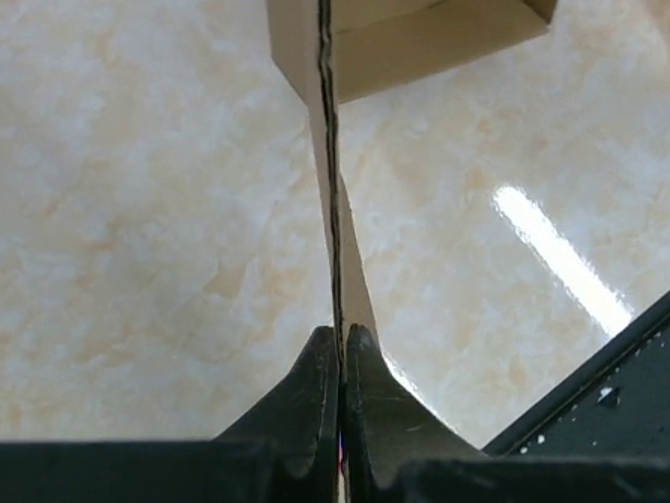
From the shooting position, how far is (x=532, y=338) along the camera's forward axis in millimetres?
489

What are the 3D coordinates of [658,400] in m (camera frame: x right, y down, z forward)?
(0.266, 0.122, 0.473)

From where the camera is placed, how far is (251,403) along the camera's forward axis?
489 millimetres

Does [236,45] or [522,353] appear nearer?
[522,353]

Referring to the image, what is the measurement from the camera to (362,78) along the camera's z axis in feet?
1.226

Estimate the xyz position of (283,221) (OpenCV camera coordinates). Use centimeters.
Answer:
(-4.5, -2.6, 51.0)

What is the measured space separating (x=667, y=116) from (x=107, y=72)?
0.501 m

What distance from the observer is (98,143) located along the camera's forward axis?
0.526 meters

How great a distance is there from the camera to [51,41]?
1.776 feet

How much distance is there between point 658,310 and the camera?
1.604ft

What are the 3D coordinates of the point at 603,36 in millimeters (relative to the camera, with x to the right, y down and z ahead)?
(240, -192, 524)

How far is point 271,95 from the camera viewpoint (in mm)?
527

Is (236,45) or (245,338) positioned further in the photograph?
(236,45)

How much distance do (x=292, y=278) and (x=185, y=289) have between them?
92mm

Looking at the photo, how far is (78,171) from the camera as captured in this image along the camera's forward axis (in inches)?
20.58

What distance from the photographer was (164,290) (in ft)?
1.656

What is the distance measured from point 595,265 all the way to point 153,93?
0.415 m

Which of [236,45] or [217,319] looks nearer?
[217,319]

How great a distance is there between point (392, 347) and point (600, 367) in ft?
0.570

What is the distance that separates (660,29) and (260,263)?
16.24 inches

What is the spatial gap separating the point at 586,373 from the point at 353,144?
0.277 meters
